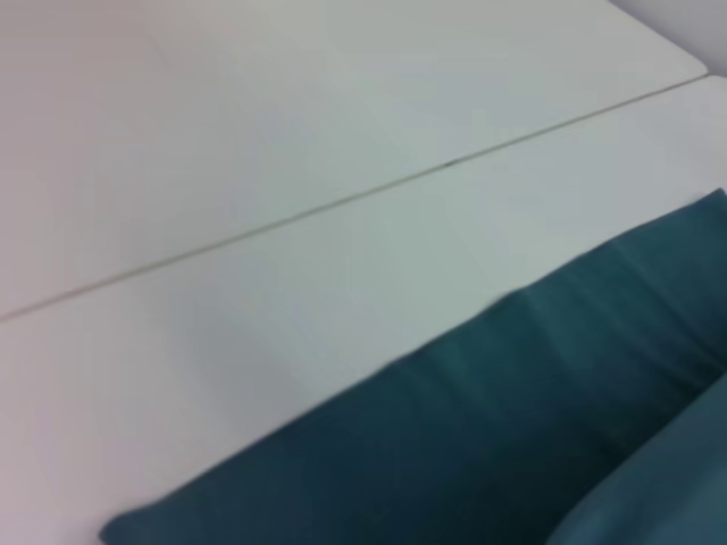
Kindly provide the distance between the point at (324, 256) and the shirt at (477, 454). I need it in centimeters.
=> about 14.5 cm
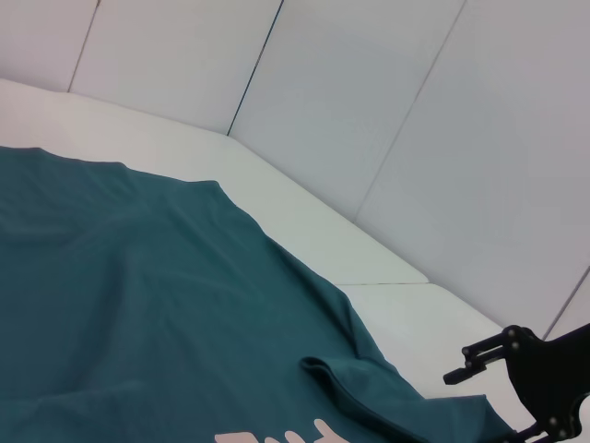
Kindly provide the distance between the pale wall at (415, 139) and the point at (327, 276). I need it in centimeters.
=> about 37.4 cm
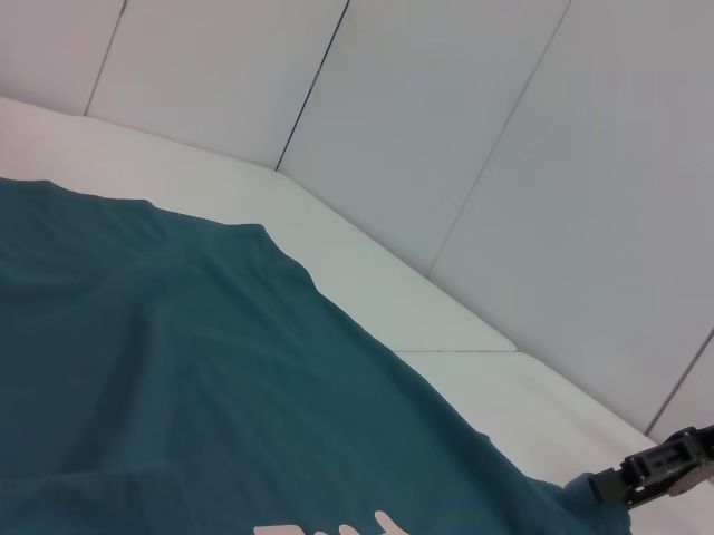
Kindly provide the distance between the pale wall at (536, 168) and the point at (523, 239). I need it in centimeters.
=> about 9.9 cm
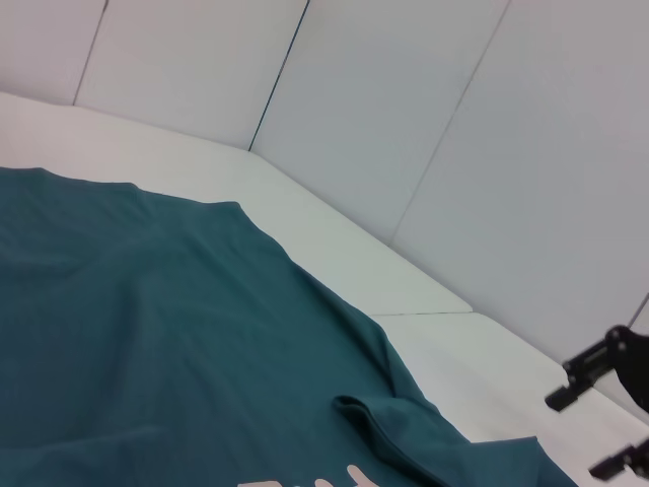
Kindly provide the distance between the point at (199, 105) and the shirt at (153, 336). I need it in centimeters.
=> about 76.3 cm
